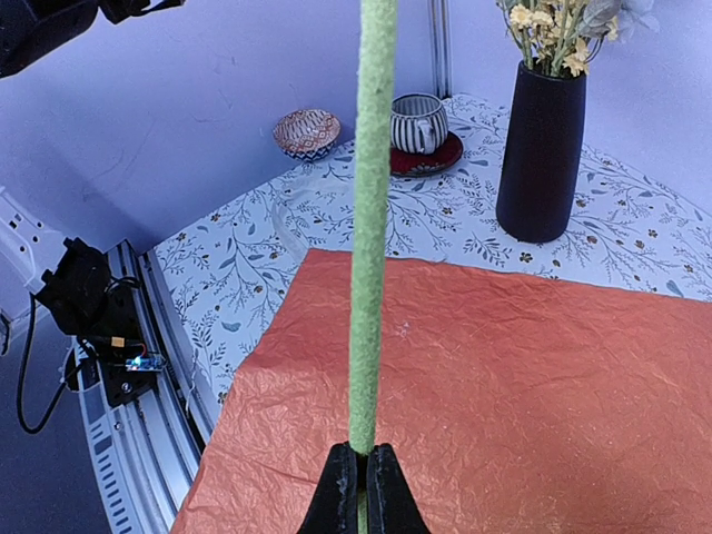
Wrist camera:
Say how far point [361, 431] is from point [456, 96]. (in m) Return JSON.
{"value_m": 0.807}
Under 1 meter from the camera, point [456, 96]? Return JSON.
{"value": true}
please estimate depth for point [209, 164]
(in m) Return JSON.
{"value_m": 0.601}
